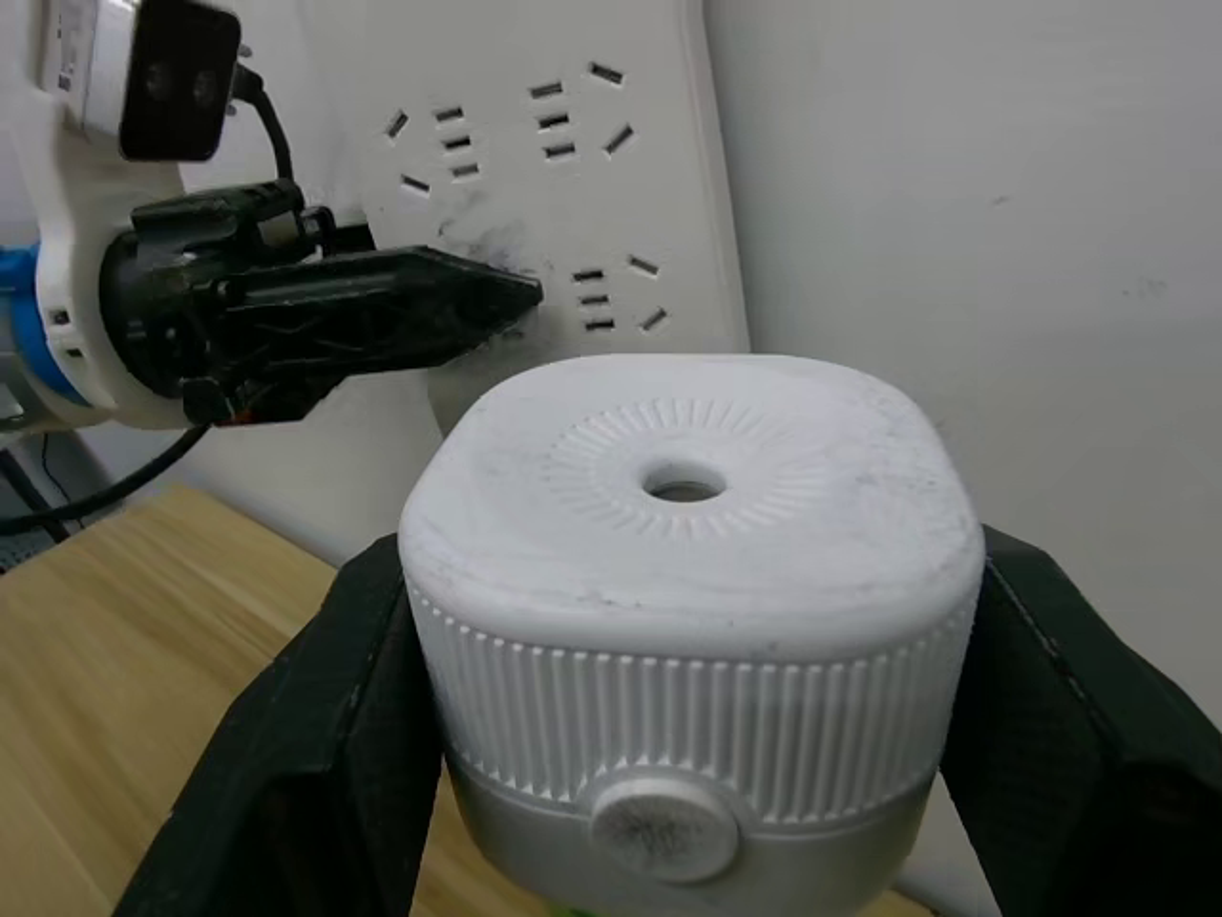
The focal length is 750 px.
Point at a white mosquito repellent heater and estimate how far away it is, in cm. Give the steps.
Location: (694, 572)
Edge pixels: (421, 636), (967, 636)
Size in pixels = 967 − 421 = 546 px
True size ≈ 4.9 cm
Distance = focal length × true size ÷ size in pixels = 750 × 4.9 ÷ 546 = 6.7 cm
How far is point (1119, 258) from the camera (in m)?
0.16
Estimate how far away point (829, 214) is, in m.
0.20
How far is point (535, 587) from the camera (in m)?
0.06
